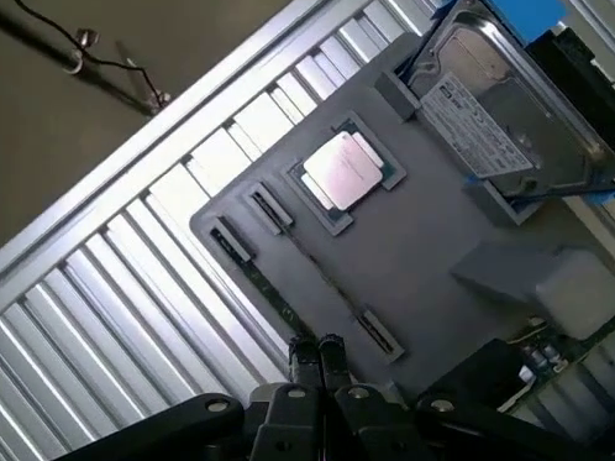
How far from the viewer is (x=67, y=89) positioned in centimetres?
118.6

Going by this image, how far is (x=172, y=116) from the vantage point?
1.116ft

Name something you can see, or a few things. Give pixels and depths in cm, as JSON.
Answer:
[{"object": "hard drive", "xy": [508, 110], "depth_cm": 21.9}, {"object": "ram", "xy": [269, 292], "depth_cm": 32.3}, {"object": "grey tray", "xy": [427, 226], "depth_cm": 33.4}, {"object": "silver processor chip", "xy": [346, 171], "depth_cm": 32.0}]

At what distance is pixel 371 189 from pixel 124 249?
18.0 centimetres

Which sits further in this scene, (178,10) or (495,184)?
(178,10)

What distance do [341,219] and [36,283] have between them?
0.741 ft

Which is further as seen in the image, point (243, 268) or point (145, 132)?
point (145, 132)

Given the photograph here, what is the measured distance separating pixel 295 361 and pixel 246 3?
47.54 inches

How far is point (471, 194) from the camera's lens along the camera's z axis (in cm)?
32.8

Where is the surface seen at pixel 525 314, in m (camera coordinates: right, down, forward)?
(0.146, 0.056, 0.335)

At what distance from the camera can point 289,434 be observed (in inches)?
3.58

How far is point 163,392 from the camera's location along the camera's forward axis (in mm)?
344

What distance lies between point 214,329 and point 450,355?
0.16 meters

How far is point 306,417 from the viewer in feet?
0.33

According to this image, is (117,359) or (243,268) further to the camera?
(117,359)

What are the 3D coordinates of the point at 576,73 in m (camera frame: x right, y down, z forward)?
(0.101, -0.059, 0.187)

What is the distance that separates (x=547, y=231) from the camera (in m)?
0.34

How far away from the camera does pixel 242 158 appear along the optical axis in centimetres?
34.1
